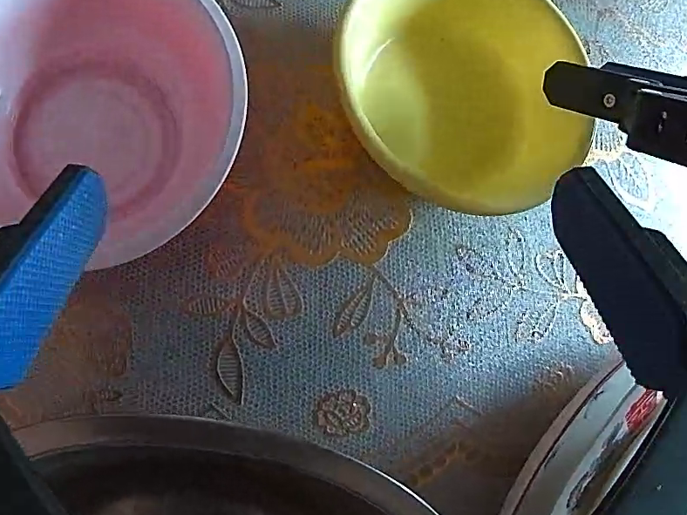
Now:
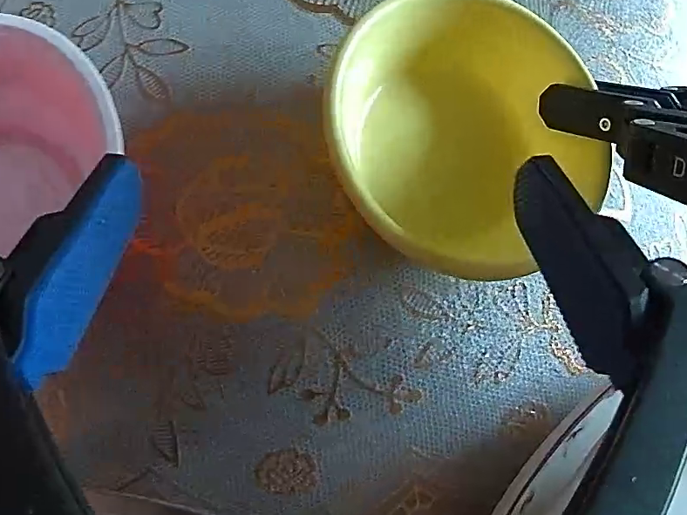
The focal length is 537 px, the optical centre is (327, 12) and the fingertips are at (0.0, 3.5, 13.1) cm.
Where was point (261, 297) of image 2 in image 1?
[335, 243]
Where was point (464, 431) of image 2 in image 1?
[502, 385]
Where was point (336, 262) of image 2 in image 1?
[406, 216]
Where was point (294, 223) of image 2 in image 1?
[370, 177]
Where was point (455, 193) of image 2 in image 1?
[494, 165]
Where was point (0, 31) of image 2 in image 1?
out of view
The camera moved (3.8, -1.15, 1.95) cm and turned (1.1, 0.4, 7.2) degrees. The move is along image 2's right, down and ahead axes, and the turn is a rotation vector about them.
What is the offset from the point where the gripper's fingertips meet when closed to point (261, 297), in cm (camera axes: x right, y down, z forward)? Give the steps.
Same point in image 1: (335, 243)
Lens distortion: too large to triangulate
Depth ~ 17.8 cm
Right of the camera ~ -2.5 cm
Down from the camera ~ 10.6 cm
Offset = (right, down, depth) - fingertips = (-2.5, 10.6, 17.8) - (0.0, 3.5, 13.1) = (-2.5, 7.1, 4.7) cm
Between the fingers? no
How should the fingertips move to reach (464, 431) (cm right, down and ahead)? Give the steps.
Same point in image 1: (502, 385)
Lens distortion: too large to triangulate
Depth ~ 15.3 cm
Right of the camera ~ 5.2 cm
Down from the camera ~ 16.0 cm
Offset = (right, down, depth) - fingertips = (5.2, 16.0, 15.3) - (0.0, 3.5, 13.1) = (5.2, 12.5, 2.2) cm
Between the fingers? no
